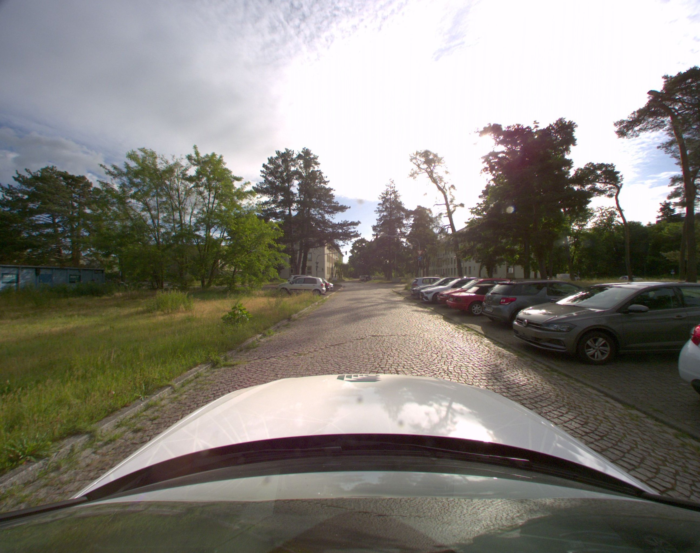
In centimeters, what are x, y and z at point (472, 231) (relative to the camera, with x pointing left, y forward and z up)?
(-945, 2103, 344)

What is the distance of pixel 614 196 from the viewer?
39438 mm

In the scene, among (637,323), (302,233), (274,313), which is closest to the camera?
(637,323)

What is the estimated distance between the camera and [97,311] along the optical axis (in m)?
10.4

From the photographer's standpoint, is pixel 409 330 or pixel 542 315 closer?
pixel 542 315

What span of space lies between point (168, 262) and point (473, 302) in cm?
2195

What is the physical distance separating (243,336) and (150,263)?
48.6ft

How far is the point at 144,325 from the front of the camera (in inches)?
314

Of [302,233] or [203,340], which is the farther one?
[302,233]

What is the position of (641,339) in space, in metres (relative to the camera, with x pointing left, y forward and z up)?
(-5.15, 4.70, -1.14)

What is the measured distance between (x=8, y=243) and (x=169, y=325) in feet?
166

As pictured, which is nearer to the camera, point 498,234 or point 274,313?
point 274,313

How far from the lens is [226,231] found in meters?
18.4

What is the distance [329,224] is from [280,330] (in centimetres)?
3208

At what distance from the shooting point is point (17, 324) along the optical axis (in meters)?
7.92

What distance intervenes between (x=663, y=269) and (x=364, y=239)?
3534 inches

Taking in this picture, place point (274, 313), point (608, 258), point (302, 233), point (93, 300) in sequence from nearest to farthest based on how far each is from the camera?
point (274, 313), point (93, 300), point (302, 233), point (608, 258)

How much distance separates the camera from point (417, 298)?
19178mm

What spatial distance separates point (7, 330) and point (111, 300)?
7178 millimetres

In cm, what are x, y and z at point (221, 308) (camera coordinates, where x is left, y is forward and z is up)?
(591, 1162, -148)

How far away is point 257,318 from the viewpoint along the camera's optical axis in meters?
8.21

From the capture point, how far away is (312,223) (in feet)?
137

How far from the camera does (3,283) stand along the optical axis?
12.7 metres
